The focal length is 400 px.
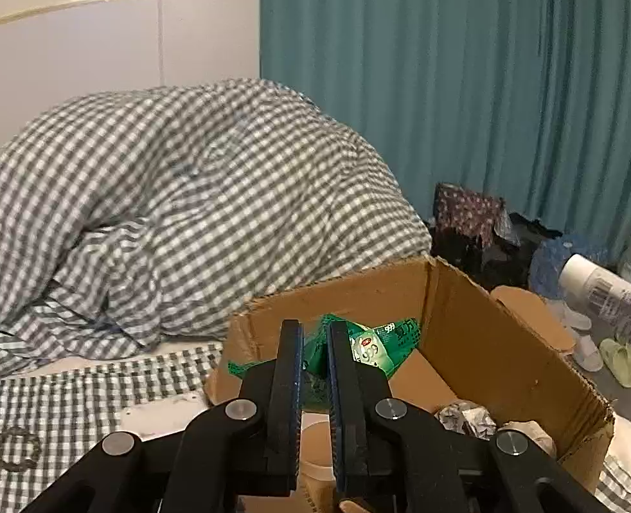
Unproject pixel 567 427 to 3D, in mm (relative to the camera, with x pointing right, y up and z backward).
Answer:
(226, -157, -280)

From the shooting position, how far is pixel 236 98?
0.575 meters

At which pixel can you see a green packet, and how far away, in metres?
(380, 345), 0.147 metres

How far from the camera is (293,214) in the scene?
0.558 meters

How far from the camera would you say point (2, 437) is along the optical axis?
1.160ft

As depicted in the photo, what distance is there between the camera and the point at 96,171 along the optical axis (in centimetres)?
42.3

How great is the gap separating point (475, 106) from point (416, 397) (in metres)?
1.757

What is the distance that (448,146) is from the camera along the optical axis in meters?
1.850

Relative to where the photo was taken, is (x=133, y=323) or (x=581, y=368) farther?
(x=581, y=368)

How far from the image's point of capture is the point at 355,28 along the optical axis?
1338mm

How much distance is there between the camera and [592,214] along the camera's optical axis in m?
1.780

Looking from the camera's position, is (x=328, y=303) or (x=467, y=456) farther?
(x=328, y=303)

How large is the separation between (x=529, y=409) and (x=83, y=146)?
0.578 metres

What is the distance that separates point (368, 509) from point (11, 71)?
142.1 centimetres

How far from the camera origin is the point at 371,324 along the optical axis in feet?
1.506

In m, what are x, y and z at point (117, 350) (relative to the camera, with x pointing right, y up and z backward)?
(-0.279, -0.136, -0.503)

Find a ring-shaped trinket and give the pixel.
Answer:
(17, 449)

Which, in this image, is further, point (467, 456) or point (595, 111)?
point (595, 111)

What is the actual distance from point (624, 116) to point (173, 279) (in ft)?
6.788
